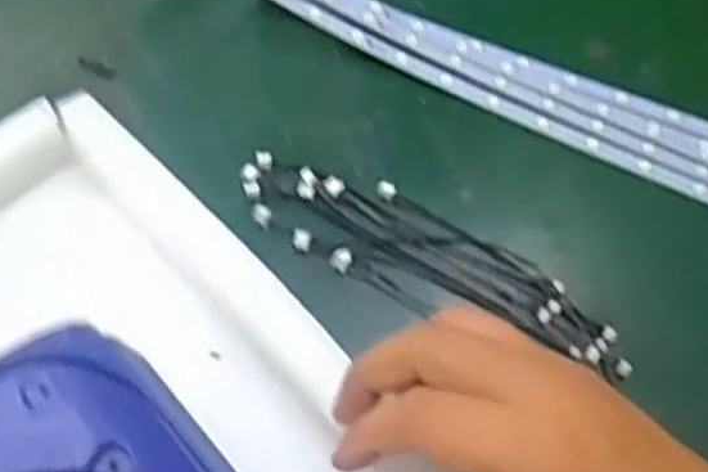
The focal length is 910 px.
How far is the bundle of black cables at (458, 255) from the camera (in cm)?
42.8
